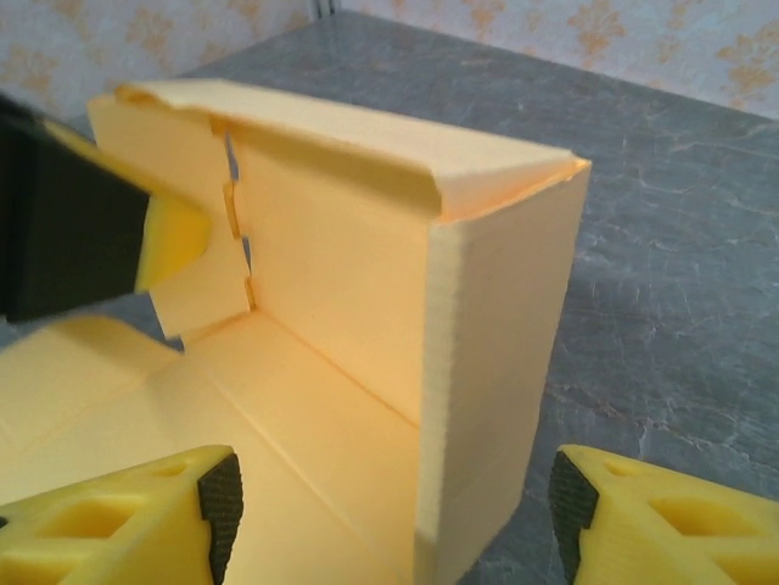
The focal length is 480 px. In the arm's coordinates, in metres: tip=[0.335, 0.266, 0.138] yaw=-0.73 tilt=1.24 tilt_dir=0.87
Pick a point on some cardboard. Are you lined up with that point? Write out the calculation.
Cardboard: at (369, 378)
Going straight down, the gripper lands at: (415, 562)
Offset right in the picture: about -0.016 m
Offset up in the picture: about 0.064 m
Picture right, in the arm's axes = (cos(yaw), sin(yaw)) = (cos(-0.73), sin(-0.73)) = (0.745, -0.667)
Picture up, in the arm's axes = (-sin(yaw), cos(yaw)) = (0.667, 0.745)
Move = offset right * picture right + offset up * picture up = -0.016 * (0.745, -0.667) + 0.064 * (0.667, 0.745) = (0.031, 0.058) m
Target = tip + move = (0.335, 0.266) + (0.031, 0.058) = (0.366, 0.324) m
Length of the move = sqrt(0.031^2 + 0.058^2) = 0.066 m
Lined up (within 0.02 m)? 0.066 >= 0.02, so no
